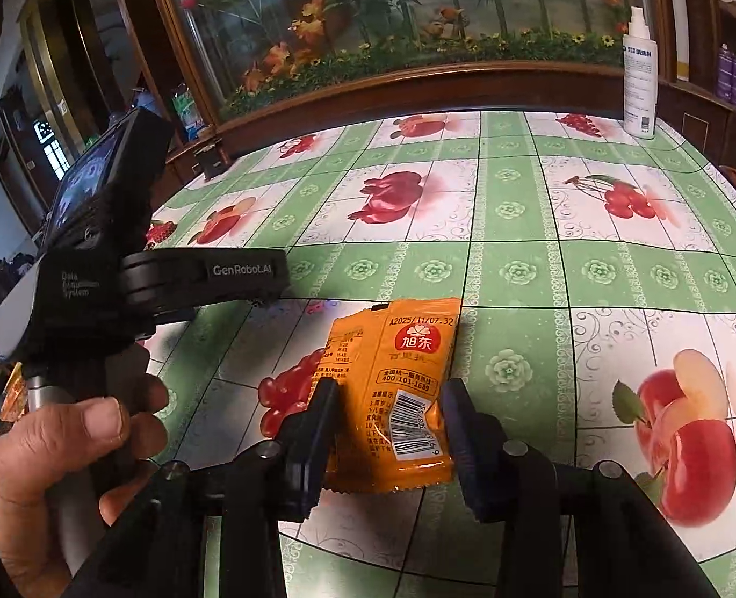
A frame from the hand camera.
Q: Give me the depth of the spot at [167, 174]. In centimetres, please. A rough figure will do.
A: 124 centimetres.
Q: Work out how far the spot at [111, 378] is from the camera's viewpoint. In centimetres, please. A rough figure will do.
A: 10 centimetres.
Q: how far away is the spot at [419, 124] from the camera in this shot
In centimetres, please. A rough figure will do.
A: 39 centimetres.
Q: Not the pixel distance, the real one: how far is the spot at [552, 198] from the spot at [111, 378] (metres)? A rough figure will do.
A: 0.29 metres.
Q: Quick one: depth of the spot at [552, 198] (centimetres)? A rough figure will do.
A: 22 centimetres.
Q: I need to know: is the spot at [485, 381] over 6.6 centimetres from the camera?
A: Yep.
